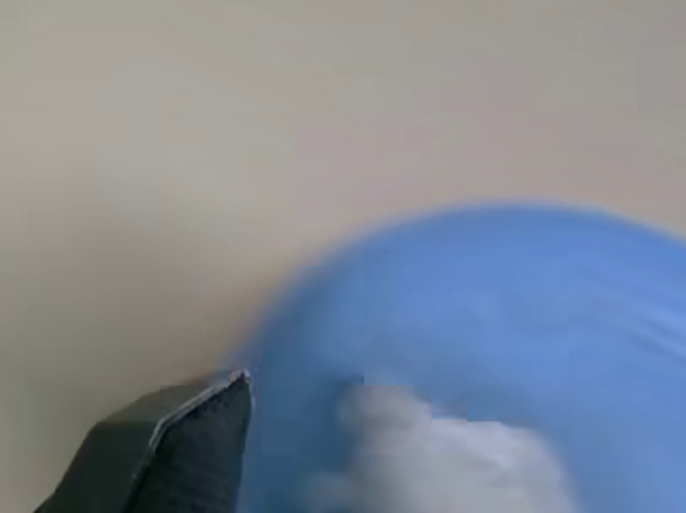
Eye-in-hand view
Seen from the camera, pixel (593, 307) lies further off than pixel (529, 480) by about 0.05 metres.
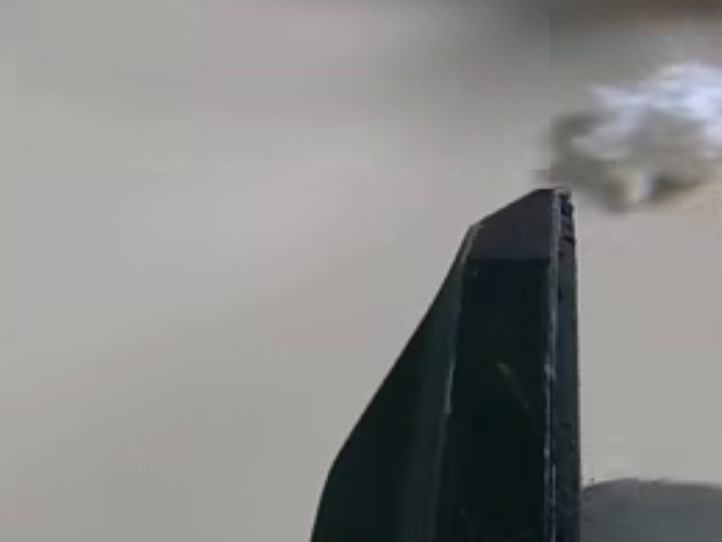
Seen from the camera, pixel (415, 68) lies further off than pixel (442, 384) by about 0.26 metres.
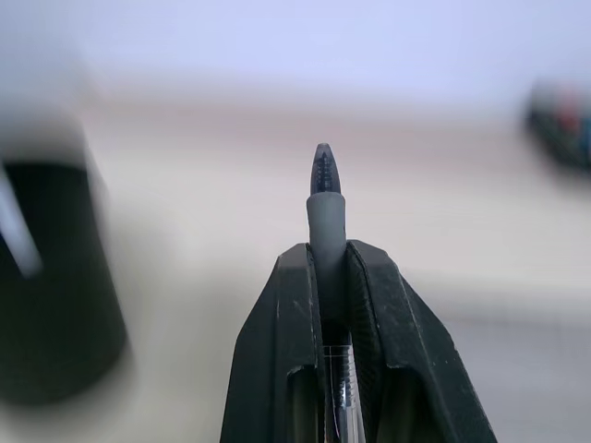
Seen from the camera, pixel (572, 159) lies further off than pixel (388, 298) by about 0.32 metres.
